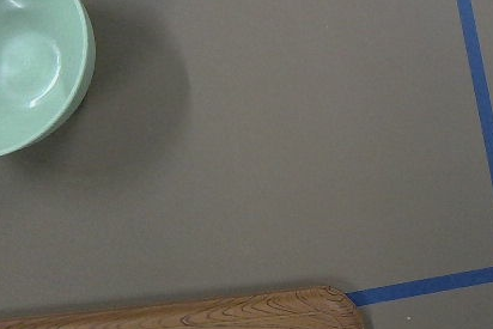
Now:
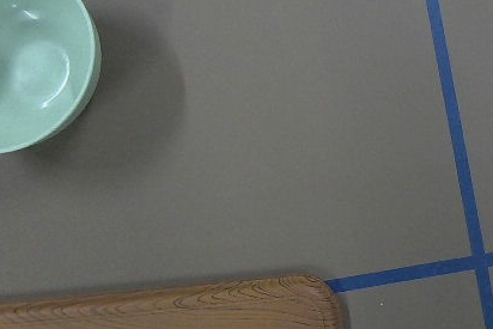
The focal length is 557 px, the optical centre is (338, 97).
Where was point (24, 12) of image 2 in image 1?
[8, 0]
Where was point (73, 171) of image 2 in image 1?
[67, 176]
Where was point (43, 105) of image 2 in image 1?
[32, 104]
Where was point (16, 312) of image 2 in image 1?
out of view
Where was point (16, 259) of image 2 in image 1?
[6, 273]
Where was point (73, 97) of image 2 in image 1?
[65, 95]
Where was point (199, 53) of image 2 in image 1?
[203, 43]
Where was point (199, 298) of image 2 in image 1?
[208, 315]
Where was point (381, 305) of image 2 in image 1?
[408, 320]
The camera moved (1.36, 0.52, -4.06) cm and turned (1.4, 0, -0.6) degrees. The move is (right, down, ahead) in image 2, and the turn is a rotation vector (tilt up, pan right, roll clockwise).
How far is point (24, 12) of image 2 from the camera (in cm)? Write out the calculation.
In image 1: (8, 0)
Lens distortion: small
Without the rotation = (8, 0) rotated by (-1.4, 0, 0.6) degrees = (10, 11)
Parallax in x = 10 - 24 = -14 px
Pixels from centre = 10 - 338 = -328 px
Depth = (focal length * move right - pixels from centre * move ahead) / parallax = (557 * 1.36 - (-328) * (-4.06)) / (-14) = (757.52 - 1331.68) / (-14) = -574.16 / (-14) = 41.0 cm
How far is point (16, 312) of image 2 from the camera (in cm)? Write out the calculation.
In image 1: out of view, so can't triangulate
Depth: about 39.4 cm
